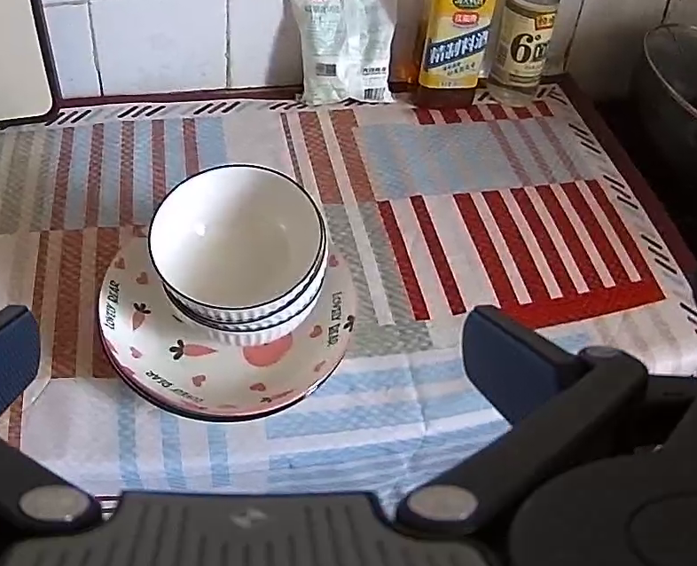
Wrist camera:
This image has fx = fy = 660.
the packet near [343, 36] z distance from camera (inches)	27.3
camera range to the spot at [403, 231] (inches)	25.0
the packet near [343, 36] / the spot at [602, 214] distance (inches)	13.6
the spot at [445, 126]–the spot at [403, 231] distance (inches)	7.0
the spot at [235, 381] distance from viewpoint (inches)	19.4
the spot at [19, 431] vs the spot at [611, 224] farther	spot at [611, 224]
